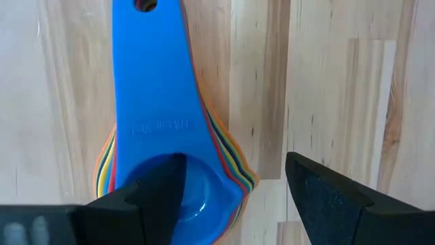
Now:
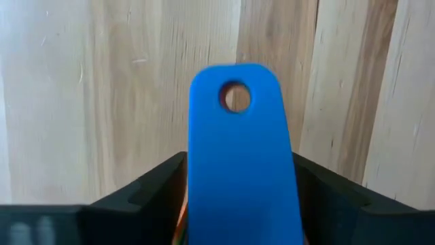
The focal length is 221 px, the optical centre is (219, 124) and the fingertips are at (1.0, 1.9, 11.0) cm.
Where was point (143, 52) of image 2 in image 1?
[90, 7]
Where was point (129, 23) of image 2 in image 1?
out of view
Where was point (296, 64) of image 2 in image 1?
[218, 11]
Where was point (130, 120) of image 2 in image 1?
[86, 66]
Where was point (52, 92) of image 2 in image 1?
[14, 43]
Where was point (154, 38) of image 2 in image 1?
out of view
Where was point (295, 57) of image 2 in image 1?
[217, 3]
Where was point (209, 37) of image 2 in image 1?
out of view
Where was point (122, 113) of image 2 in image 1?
[78, 60]
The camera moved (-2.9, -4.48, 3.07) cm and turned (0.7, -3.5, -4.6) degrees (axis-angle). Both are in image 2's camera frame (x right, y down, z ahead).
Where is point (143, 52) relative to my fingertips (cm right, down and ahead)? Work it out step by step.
Match in image 1: (90, 7)
Lens distortion: small
Corrected for the turn = (90, 7) rotated by (-0.7, 3.5, 4.6) degrees = (117, 5)
Parallax in y = 5 - 52 = -47 px
Pixels from centre = 5 - 124 = -119 px
Depth = (focal length × move down - pixels from centre × move ahead) / parallax = (221 × (-4.48) - (-119) × 3.07) / (-47) = (-990.08 - (-365.33)) / (-47) = -624.75 / (-47) = 13.3 cm
Right of the camera = (x - centre x) × depth / focal length = (143 - 219) × 13.3 / 221 = -4.6 cm
Down from the camera = (y - centre y) × depth / focal length = (52 - 124) × 13.3 / 221 = -4.3 cm
Offset = (right, down, depth) - fingertips = (-4.6, -4.3, 13.3) - (1.0, 1.9, 11.0) = (-5.6, -6.2, 2.3) cm
Is that point where the fingertips would close? no
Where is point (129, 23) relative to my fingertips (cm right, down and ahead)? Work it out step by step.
Match in image 1: out of view, so can't triangulate
Depth by eye ≈ 12.3 cm
Right of the camera = (x - centre x) × depth / focal length = (129 - 219) × 12.3 / 221 = -5.0 cm
Down from the camera = (y - centre y) × depth / focal length = (23 - 124) × 12.3 / 221 = -5.6 cm
Offset = (right, down, depth) - fingertips = (-5.0, -5.6, 12.3) - (1.0, 1.9, 11.0) = (-6.0, -7.5, 1.3) cm
Is that point where the fingertips would close? no
